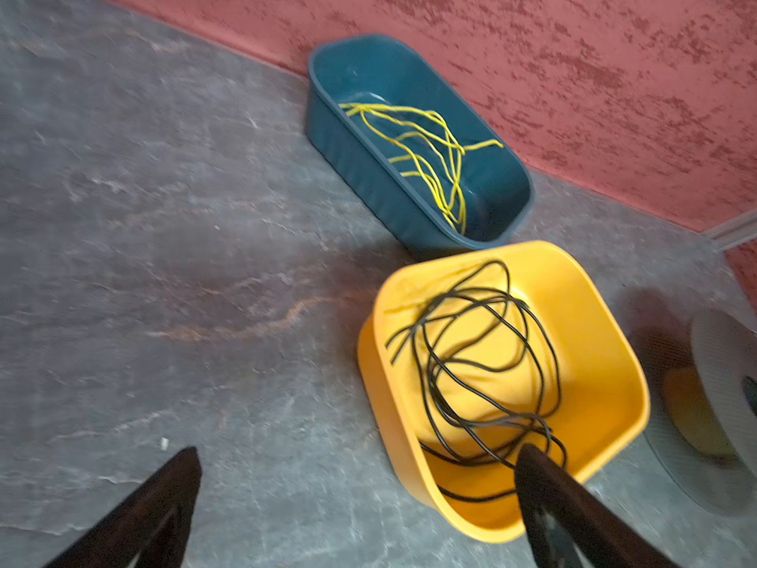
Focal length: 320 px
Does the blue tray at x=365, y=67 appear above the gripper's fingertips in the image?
Yes.
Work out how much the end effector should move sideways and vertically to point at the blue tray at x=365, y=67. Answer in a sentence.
In the wrist camera view, aligning the jaws with the blue tray at x=365, y=67 takes a move of 1.5 cm to the right and 12.9 cm up.
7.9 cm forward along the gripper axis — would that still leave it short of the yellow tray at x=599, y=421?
yes
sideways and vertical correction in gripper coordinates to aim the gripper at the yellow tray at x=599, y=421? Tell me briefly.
Go 19.7 cm to the right and 12.1 cm down.
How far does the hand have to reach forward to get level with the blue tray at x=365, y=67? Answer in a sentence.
Ignoring sideways offset, the blue tray at x=365, y=67 is ahead of the fingertips along the tool axis by 37.5 cm.
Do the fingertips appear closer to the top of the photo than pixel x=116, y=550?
Yes.
